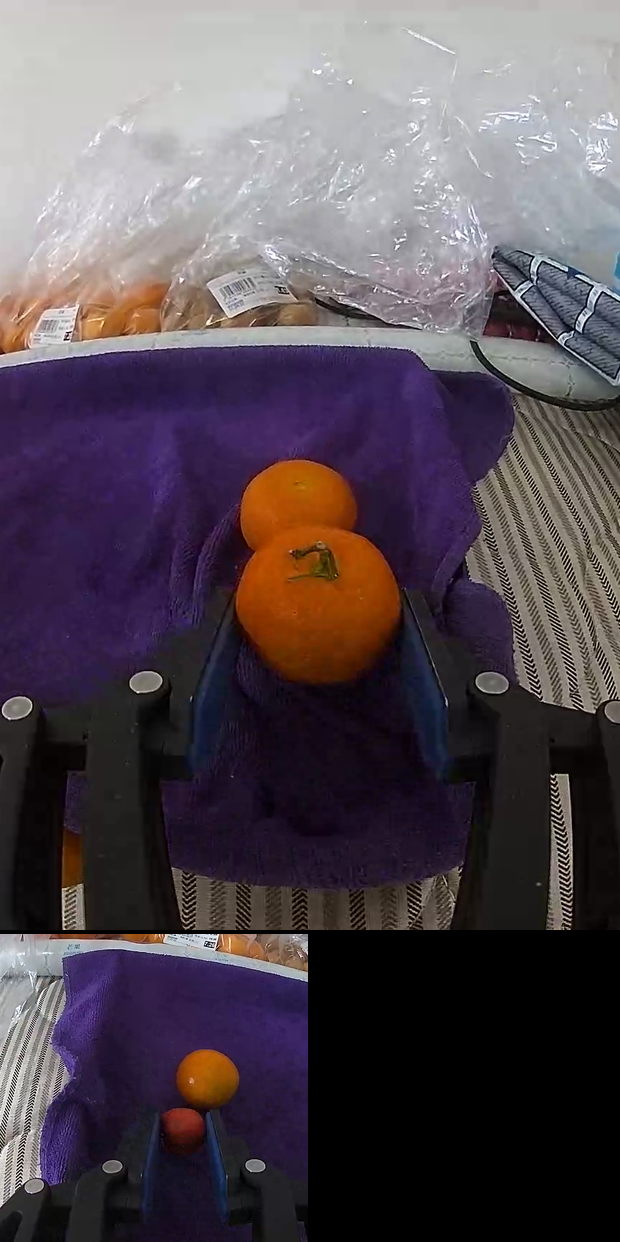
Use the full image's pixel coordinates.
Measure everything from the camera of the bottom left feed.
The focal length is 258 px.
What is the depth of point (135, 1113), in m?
0.138
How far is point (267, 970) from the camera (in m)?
0.217
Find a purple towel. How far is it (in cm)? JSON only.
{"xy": [270, 1029], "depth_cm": 20.7}
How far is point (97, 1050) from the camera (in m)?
0.127
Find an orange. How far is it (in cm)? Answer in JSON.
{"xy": [207, 1079], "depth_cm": 13.4}
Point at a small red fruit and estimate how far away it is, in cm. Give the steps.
Pixel: (182, 1129)
Edges: (181, 1107), (186, 1152)
Size in the image = √((186 − 181)² + (1152 − 1107)²) = 45 px
Real size ≈ 2.2 cm
Depth = focal length × real size / size in the image = 258 × 2.2 / 45 = 12.6 cm
